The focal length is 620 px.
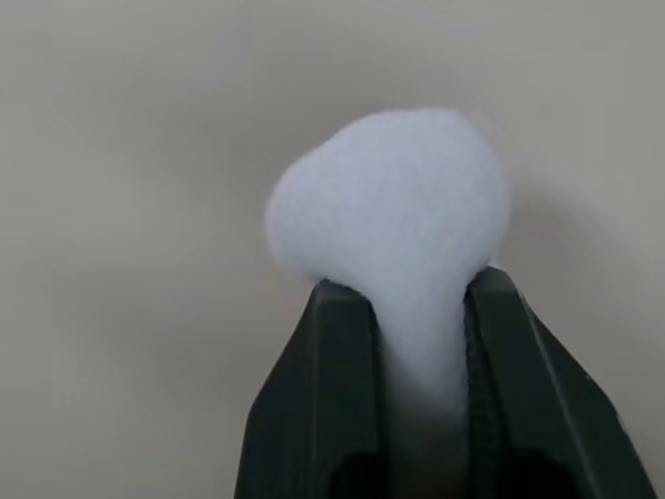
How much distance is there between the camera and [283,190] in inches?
3.46

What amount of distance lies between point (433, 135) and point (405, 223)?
0.049ft

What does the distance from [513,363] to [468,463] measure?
0.014 meters

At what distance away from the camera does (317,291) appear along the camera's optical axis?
0.245 ft

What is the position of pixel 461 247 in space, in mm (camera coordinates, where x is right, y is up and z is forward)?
(16, 0, 75)

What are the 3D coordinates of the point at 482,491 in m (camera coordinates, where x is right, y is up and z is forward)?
(0.015, -0.024, 0.063)

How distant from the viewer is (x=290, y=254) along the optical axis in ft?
0.286

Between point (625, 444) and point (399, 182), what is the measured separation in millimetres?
38

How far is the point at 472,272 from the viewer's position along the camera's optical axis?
0.075m

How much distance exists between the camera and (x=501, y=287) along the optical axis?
72mm

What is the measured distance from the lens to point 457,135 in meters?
0.083

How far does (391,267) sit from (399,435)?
1.9 cm

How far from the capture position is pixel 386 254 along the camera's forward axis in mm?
74

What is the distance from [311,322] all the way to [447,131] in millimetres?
33

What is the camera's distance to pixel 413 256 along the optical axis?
73 mm

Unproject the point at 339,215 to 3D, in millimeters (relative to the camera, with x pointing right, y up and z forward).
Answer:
(1, 4, 78)

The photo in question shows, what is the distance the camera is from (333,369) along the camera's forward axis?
0.062m

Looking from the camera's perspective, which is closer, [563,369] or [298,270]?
[563,369]
